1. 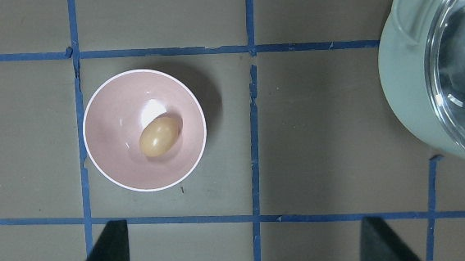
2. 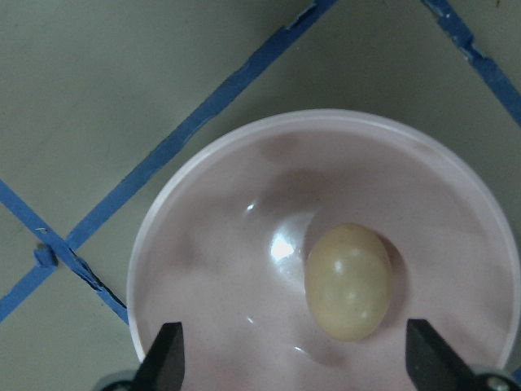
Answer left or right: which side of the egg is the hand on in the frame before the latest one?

Right

